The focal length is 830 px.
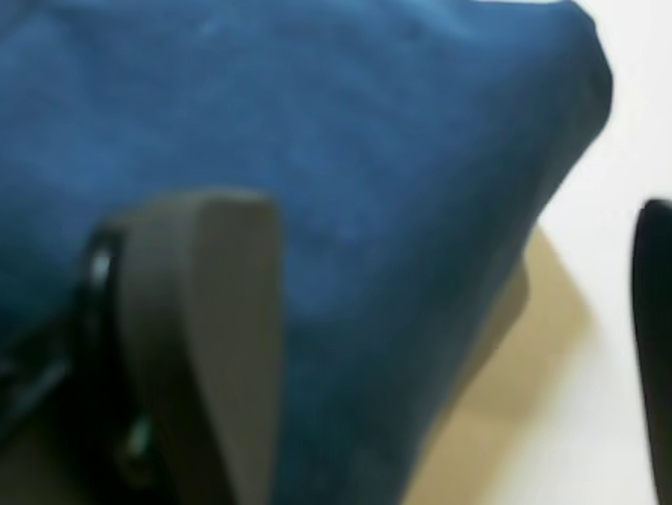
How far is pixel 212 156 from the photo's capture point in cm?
15.8

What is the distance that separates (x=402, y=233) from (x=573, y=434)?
9.4cm

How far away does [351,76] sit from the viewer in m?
0.166

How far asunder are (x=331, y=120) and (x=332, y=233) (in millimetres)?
25

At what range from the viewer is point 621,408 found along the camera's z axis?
215 millimetres

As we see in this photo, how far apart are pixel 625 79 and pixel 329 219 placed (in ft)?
0.489

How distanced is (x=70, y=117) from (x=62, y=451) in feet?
0.304

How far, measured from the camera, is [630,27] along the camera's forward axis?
0.265 m

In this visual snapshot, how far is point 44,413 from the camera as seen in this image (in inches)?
3.11

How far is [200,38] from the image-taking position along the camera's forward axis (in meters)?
0.174

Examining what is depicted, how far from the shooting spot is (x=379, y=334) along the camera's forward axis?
14.3 centimetres

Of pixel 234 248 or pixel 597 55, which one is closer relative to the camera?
pixel 234 248

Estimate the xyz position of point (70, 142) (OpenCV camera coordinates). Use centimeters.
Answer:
(-4.6, -1.9, 15.6)

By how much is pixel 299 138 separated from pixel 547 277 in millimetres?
99

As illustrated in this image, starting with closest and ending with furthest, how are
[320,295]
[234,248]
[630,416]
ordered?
[234,248] → [320,295] → [630,416]

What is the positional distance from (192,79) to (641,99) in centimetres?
15.1

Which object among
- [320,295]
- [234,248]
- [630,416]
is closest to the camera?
[234,248]

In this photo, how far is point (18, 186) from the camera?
0.146 meters

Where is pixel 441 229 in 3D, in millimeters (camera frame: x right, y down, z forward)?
(20, -4, 153)

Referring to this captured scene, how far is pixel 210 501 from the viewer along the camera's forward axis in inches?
3.52

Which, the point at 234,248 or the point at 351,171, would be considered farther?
the point at 351,171

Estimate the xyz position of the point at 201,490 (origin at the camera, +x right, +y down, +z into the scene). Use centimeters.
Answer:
(-1.4, 2.5, 8.9)
